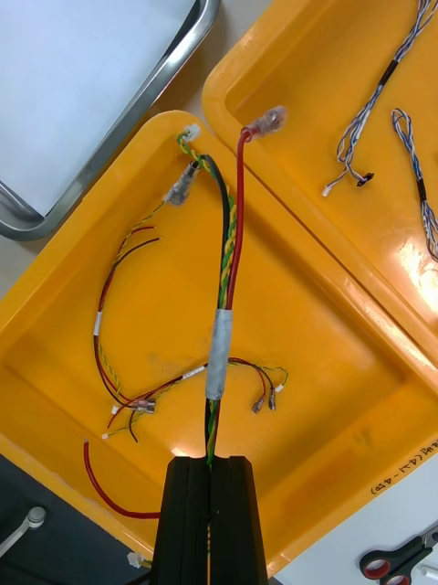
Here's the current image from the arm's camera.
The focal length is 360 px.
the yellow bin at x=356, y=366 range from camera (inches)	13.8
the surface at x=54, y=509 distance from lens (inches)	52.7
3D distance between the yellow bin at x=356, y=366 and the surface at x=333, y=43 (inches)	11.1
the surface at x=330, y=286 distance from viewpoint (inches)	10.5
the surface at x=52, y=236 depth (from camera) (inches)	12.7
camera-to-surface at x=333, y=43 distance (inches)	10.9
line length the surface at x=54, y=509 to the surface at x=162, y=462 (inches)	49.8
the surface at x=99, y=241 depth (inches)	12.0
